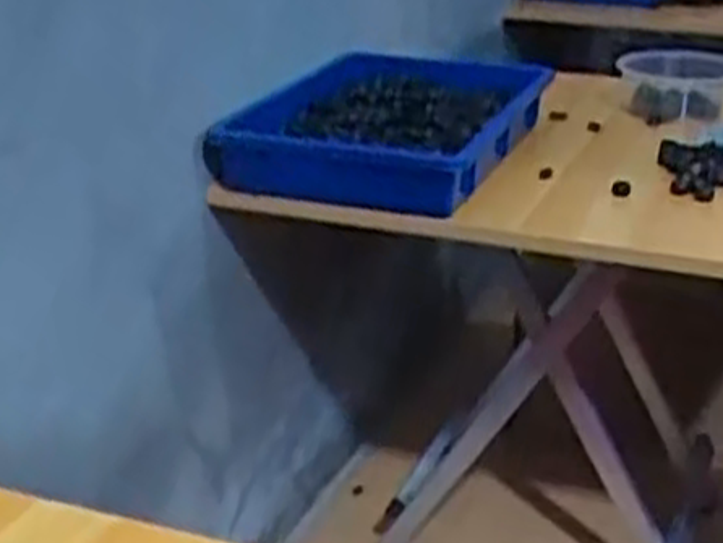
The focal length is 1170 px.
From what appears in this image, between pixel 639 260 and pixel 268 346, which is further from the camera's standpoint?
pixel 268 346

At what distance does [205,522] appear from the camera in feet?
3.962

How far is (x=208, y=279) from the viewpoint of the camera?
1.181 metres

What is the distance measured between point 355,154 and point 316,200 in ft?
0.236

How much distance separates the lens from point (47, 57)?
0.865m

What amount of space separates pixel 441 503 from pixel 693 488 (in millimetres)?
417

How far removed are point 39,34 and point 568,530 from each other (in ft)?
3.172

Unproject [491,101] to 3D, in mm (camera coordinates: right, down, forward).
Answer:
(143, -186, 1286)

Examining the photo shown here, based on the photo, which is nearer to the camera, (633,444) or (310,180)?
(310,180)

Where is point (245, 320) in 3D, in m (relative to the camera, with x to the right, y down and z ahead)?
(-0.128, 0.054, 1.290)

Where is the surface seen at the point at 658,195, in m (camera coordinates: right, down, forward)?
(0.283, -0.073, 1.113)

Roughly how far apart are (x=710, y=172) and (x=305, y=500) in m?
0.668

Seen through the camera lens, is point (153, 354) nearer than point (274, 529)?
Yes

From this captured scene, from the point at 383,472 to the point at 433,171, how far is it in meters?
0.625

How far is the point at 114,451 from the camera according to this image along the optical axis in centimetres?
104.3

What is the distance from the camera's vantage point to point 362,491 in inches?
59.47

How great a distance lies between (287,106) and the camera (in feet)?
4.036

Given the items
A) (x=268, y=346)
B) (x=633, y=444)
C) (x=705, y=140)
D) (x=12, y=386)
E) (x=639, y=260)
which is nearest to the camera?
(x=12, y=386)

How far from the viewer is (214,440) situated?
1.277 meters

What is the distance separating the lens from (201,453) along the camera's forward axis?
4.048 feet

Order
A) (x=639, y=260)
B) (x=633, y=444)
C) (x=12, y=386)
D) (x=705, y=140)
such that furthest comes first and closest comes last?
(x=633, y=444) → (x=705, y=140) → (x=639, y=260) → (x=12, y=386)

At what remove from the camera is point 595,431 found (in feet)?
4.402

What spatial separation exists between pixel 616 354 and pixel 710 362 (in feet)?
0.438
